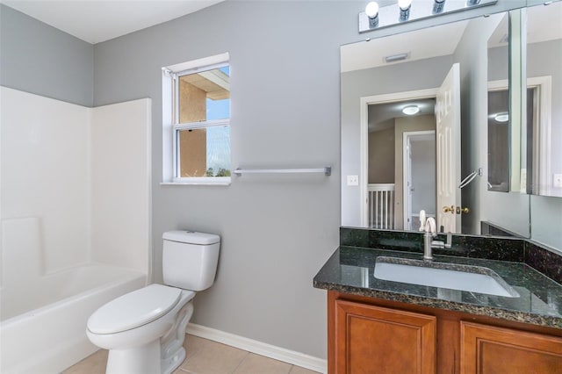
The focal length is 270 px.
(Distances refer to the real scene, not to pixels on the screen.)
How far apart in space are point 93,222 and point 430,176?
276cm

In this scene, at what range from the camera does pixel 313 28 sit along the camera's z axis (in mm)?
1633

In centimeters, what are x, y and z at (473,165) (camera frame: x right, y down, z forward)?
(95, -11, 133)

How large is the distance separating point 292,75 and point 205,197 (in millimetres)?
1041

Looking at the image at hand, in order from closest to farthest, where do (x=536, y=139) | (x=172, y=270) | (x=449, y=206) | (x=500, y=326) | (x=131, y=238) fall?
(x=500, y=326), (x=536, y=139), (x=449, y=206), (x=172, y=270), (x=131, y=238)

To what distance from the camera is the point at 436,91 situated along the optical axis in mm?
1384

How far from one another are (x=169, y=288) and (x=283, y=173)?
1.05 metres

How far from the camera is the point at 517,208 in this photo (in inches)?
48.6

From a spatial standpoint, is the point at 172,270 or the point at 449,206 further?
the point at 172,270

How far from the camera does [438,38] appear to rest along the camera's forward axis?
137 centimetres

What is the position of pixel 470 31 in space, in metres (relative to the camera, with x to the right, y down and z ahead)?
(0.93, -0.77, 1.33)

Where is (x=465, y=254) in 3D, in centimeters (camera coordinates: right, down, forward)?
(89, 32, 129)

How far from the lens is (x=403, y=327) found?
2.93 feet

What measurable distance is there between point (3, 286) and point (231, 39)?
2372mm

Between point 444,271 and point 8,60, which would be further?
point 8,60

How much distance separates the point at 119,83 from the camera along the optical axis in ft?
7.71

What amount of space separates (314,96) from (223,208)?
0.98 metres

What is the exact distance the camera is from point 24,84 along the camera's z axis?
6.72 feet

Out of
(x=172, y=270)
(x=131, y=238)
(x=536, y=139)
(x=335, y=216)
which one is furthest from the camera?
(x=131, y=238)

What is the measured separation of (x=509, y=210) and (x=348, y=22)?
4.25ft

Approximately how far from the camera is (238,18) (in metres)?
1.85

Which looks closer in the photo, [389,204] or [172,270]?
[389,204]

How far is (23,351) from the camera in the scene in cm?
147
